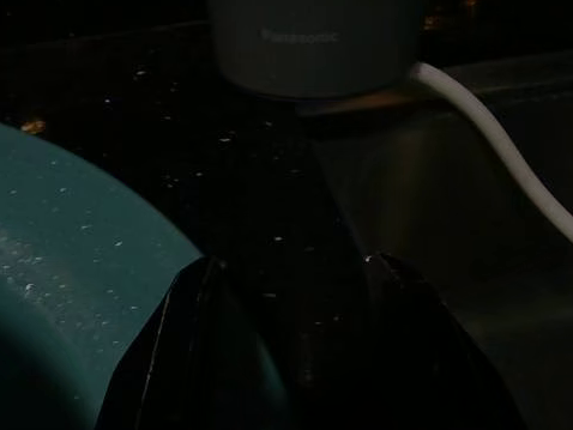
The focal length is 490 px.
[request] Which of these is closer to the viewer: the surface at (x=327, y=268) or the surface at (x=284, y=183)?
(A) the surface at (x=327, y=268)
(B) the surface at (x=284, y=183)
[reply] (A)
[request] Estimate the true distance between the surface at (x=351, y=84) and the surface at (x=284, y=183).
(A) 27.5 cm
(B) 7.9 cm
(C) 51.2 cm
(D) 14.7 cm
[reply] (B)
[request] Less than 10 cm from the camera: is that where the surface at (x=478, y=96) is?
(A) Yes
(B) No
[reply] (B)
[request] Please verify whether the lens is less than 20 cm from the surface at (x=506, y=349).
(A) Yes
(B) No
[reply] (B)
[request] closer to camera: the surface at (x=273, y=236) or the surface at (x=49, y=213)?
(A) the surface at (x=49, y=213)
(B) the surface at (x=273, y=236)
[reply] (A)
